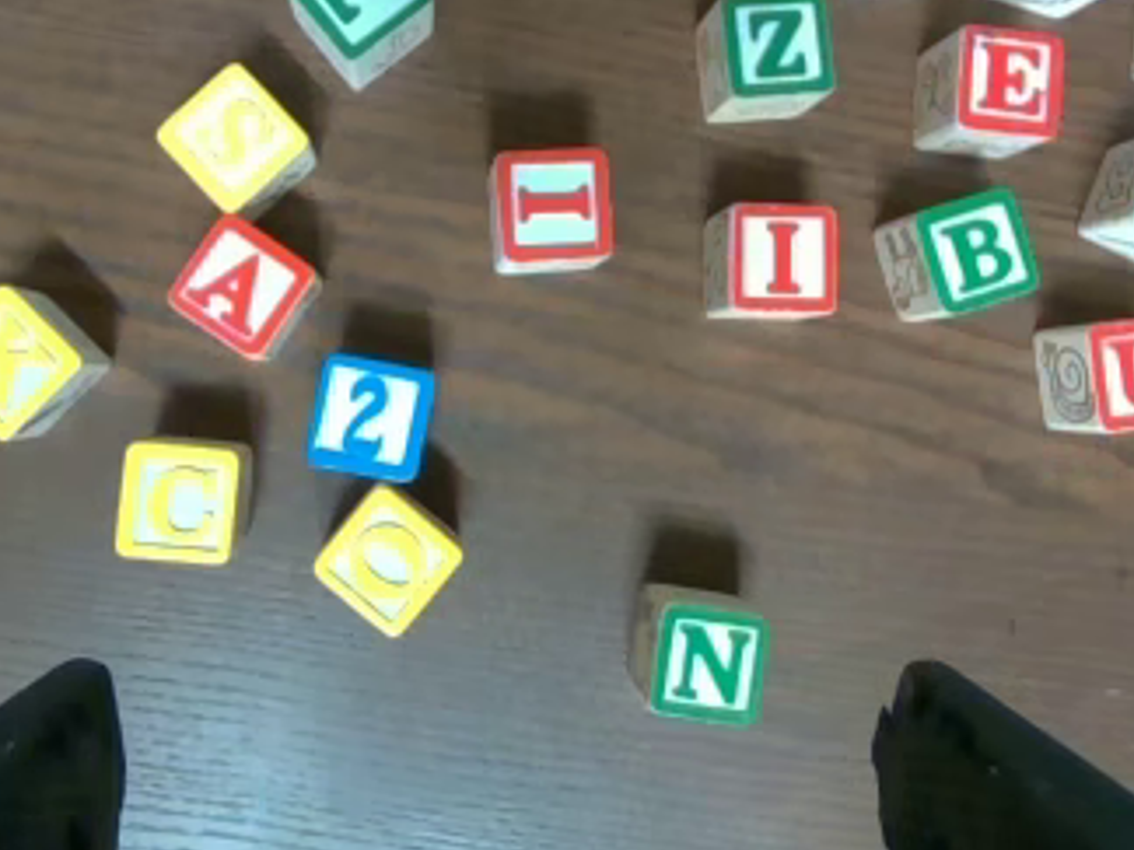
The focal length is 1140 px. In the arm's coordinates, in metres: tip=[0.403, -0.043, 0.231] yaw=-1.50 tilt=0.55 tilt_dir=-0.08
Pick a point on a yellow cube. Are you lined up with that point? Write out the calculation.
Yellow cube: at (386, 564)
Spot straight below the gripper: (416, 518)
Gap right in the image ~ -0.007 m
Gap up in the image ~ -0.012 m
Image right, in the arm's axes = (cos(yaw), sin(yaw)) = (cos(-1.50), sin(-1.50)) = (0.071, -0.997)
Image up, in the arm's axes = (-sin(yaw), cos(yaw)) = (0.997, 0.071)
Move = gap right * image right + gap up * image up = -0.007 * (0.071, -0.997) + (-0.012) * (0.997, 0.071) = (-0.012, 0.006) m
Target = tip + move = (0.403, -0.043) + (-0.012, 0.006) = (0.391, -0.037) m
Length of the move = sqrt((-0.012)**2 + 0.006**2) = 0.013 m
Lined up (within 0.02 m)? 0.013 < 0.02, so yes
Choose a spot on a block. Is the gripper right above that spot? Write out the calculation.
Block: at (12, 362)
Spot straight below the gripper: (416, 518)
Gap right in the image ~ -0.105 m
Gap up in the image ~ 0.041 m
Image right, in the arm's axes = (cos(yaw), sin(yaw)) = (cos(-1.50), sin(-1.50)) = (0.071, -0.997)
Image up, in the arm's axes = (-sin(yaw), cos(yaw)) = (0.997, 0.071)
Move = gap right * image right + gap up * image up = -0.105 * (0.071, -0.997) + 0.041 * (0.997, 0.071) = (0.033, 0.108) m
Target = tip + move = (0.403, -0.043) + (0.033, 0.108) = (0.436, 0.065) m
Length of the move = sqrt(0.033**2 + 0.108**2) = 0.113 m
Lined up (within 0.02 m)? 0.113 >= 0.02, so no
